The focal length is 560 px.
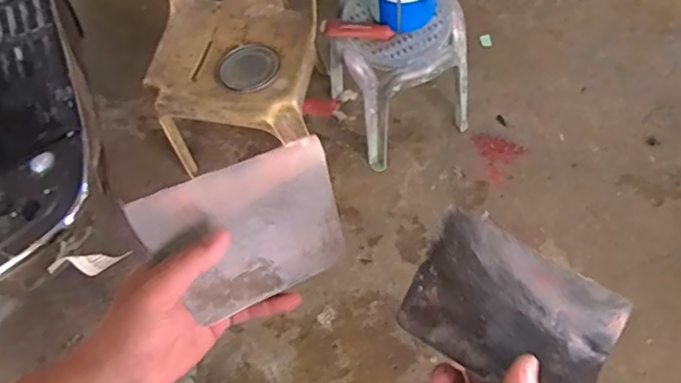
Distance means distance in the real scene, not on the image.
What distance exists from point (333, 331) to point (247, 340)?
0.226 metres

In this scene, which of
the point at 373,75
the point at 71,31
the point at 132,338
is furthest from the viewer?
the point at 373,75

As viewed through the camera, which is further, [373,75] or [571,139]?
[571,139]

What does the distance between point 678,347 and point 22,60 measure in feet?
5.089

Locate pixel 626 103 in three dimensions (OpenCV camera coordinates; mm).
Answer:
(908, -276, 1655)

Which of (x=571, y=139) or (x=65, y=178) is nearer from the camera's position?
(x=65, y=178)

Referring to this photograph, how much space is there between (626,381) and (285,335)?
2.892 ft

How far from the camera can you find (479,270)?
15.23 inches

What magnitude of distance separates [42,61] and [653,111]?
1.622 metres

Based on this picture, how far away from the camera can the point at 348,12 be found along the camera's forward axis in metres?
1.393

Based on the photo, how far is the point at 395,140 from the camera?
1.747m

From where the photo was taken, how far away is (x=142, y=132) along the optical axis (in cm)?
182.9

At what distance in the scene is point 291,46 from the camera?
146.0cm

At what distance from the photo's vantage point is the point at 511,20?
1.925m

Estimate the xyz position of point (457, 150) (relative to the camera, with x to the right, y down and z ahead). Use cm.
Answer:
(37.0, -12.8, 169.8)

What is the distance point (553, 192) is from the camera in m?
1.606

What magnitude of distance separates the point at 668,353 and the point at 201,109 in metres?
1.317

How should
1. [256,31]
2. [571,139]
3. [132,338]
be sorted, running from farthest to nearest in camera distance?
[571,139] > [256,31] > [132,338]

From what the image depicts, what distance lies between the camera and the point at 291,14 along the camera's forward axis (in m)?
1.446

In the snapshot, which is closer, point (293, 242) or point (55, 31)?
point (293, 242)

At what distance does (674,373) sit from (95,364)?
4.752ft

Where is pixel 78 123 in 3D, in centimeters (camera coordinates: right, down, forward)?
(-36.9, -10.0, 85.2)

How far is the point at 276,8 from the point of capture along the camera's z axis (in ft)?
4.806
